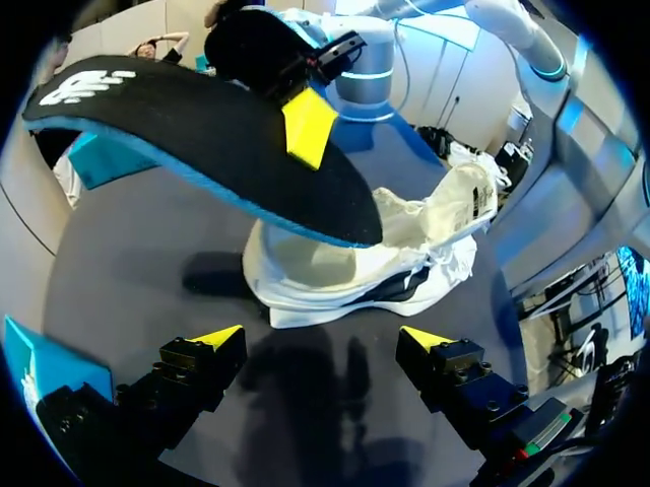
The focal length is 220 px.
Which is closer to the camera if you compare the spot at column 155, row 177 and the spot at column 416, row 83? the spot at column 155, row 177
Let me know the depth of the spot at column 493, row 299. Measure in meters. Depth: 0.262 metres.
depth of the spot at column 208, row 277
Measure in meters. Approximately 0.239 metres.
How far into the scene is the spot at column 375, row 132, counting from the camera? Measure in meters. 0.464 metres from the camera.
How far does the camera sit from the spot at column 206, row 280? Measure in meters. 0.236 metres from the camera.
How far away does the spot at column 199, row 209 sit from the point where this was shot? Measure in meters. Somewhere near 0.291 metres.
